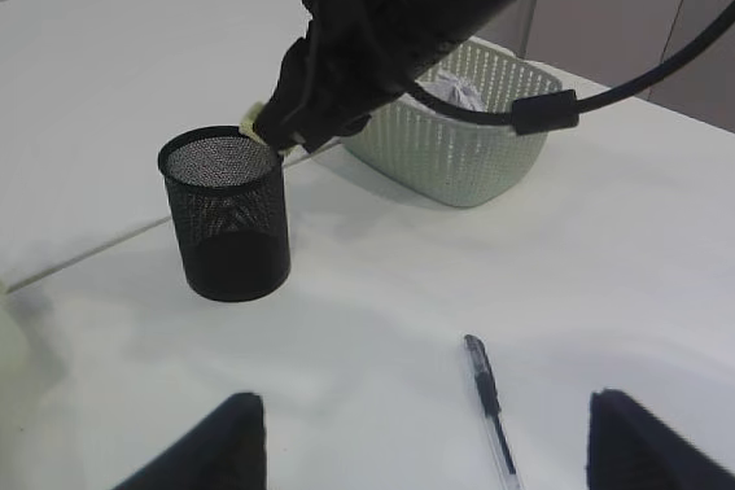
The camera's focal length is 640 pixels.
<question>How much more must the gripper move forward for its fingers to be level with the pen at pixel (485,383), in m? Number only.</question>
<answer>0.273</answer>
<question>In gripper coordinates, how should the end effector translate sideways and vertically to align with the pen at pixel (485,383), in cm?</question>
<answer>4.3 to the right; 15.4 down</answer>
